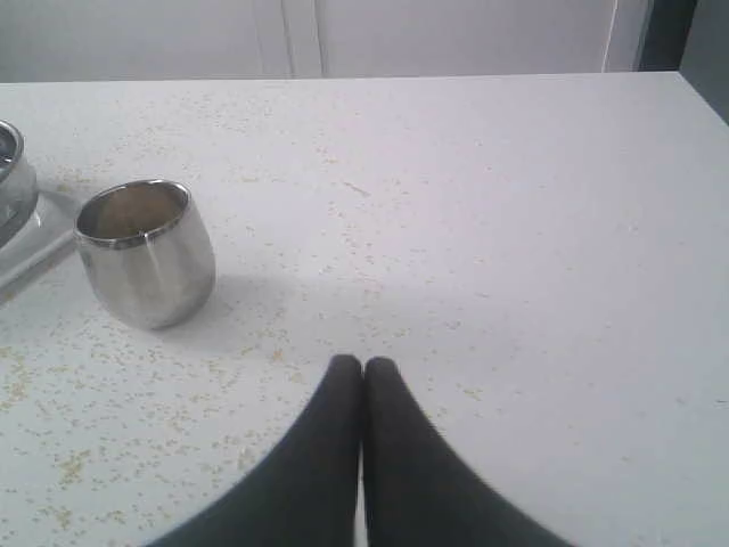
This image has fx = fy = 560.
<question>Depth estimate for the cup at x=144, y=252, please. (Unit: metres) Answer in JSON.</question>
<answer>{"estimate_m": 0.320}</answer>
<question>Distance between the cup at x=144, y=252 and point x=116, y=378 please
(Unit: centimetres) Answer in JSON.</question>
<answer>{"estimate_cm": 8.1}</answer>
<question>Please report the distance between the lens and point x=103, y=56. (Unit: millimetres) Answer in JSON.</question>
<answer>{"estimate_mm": 1186}</answer>
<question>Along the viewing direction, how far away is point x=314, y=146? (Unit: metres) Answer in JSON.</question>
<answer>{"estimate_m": 0.572}</answer>
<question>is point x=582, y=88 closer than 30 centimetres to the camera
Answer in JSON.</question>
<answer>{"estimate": false}</answer>
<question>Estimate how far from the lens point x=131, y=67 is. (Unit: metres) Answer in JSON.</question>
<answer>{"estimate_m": 1.198}</answer>
